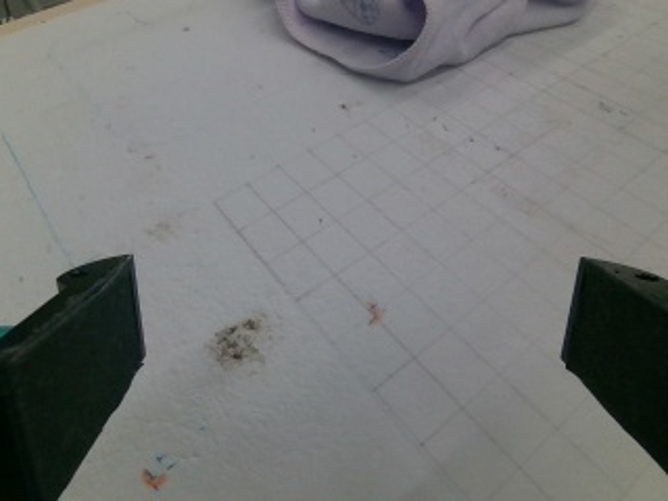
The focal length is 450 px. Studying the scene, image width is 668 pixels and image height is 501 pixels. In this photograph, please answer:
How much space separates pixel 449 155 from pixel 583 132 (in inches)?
2.98

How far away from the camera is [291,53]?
0.305m

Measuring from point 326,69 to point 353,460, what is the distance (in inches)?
9.23

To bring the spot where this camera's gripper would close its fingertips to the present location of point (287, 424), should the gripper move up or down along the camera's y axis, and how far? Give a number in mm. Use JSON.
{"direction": "down", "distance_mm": 53}

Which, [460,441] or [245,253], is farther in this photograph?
[245,253]

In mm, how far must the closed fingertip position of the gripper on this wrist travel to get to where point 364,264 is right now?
86

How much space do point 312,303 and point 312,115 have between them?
0.412 ft

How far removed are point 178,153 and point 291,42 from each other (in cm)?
12.7

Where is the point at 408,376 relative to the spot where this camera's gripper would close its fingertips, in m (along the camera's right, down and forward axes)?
(0.024, 0.039, 0.054)

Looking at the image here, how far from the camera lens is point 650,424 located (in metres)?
0.078

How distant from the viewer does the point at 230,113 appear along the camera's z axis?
266 mm

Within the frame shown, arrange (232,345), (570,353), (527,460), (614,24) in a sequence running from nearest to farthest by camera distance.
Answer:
(570,353), (527,460), (232,345), (614,24)

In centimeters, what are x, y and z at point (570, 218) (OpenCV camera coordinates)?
(10.8, -1.5, 21.4)

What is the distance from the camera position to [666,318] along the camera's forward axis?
74mm

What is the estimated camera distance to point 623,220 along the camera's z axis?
0.699ft

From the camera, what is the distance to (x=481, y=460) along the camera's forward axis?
0.151 m

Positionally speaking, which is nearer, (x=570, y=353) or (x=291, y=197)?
(x=570, y=353)

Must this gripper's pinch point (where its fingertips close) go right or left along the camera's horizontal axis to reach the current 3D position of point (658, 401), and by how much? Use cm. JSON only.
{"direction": "right", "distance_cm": 5.0}

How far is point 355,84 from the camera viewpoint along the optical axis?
28.1 centimetres

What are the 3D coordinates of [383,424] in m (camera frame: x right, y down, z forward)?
(0.017, 0.060, 0.158)

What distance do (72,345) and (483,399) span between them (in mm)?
138

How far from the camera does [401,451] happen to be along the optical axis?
0.152m

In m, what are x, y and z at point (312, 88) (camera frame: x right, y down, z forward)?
(-0.014, -0.100, 0.280)

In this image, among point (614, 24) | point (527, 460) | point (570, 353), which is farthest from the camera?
point (614, 24)

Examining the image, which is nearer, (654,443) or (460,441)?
(654,443)

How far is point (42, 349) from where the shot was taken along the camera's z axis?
0.202 feet

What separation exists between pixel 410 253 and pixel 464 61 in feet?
0.517
